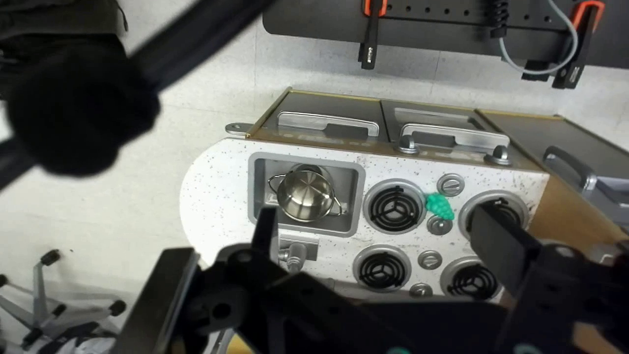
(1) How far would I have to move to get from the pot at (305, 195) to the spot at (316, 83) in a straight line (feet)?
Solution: I'd say 2.0 ft.
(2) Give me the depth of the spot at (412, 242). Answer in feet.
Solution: The camera is 2.7 ft from the spot at (412, 242).
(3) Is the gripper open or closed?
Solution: It is open.
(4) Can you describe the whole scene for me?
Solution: The camera looks down on a toy-like kitchen unit with a speckled white top, where a shiny metal pot sits in a grey sink beside four black coil burners. A crumpled green item lies among the burners, and dark gripper parts fill the bottom of the view. Around the unit are a pale floor, the legs of a wheeled chair and a dark panel with clamps attached.
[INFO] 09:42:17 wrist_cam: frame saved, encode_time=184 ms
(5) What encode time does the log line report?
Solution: 184 ms
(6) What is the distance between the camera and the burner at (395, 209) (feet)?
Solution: Maybe 2.6 ft.
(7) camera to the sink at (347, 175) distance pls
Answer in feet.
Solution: Somewhere near 2.6 ft.
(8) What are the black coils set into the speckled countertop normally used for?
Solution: Heating food
